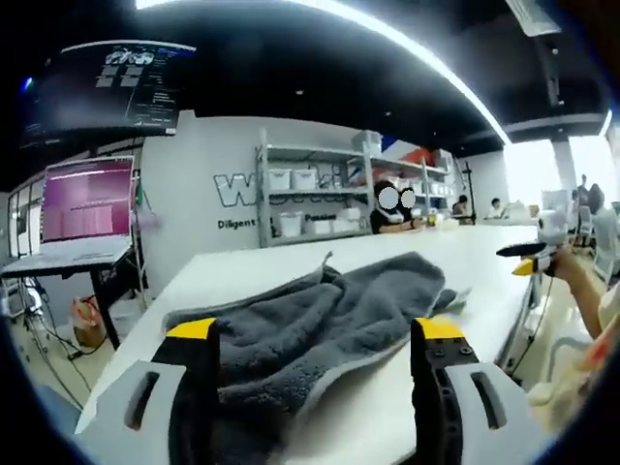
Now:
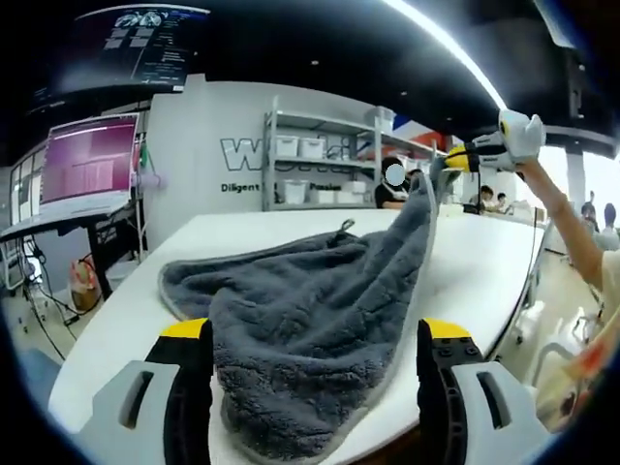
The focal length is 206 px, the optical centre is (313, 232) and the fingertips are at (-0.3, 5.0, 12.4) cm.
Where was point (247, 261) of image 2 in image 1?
[243, 306]
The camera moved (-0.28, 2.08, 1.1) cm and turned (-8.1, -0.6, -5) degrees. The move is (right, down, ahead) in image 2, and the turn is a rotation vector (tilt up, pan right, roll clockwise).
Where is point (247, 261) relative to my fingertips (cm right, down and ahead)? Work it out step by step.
Match in image 1: (243, 306)
Lens distortion: small
Corrected for the turn = (243, 306) rotated by (8.1, 0.6, 5) degrees = (243, 268)
Parallax in y = 268 - 261 = 7 px, too small to triangulate
Depth ≈ 30.6 cm
Right of the camera ≈ -10.2 cm
Down from the camera ≈ 4.5 cm
Offset = (right, down, depth) - fingertips = (-10.2, 4.5, 30.6) - (-0.3, 5.0, 12.4) = (-9.9, -0.5, 18.2) cm
Between the fingers? no
